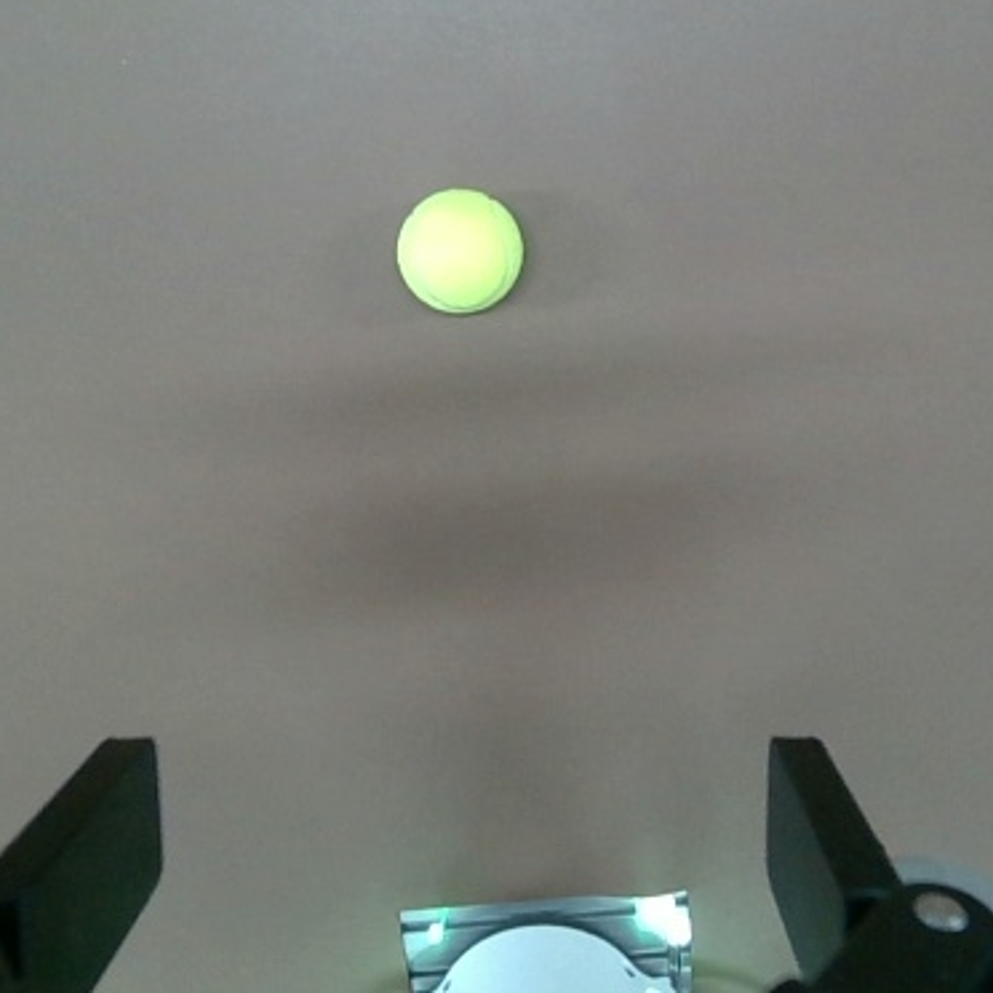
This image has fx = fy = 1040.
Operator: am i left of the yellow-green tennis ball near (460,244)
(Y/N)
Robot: N.
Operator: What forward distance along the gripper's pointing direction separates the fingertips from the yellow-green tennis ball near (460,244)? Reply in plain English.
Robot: Moving straight along its axis, the tool tip reaches the level of the yellow-green tennis ball near (460,244) after 37.1 cm.
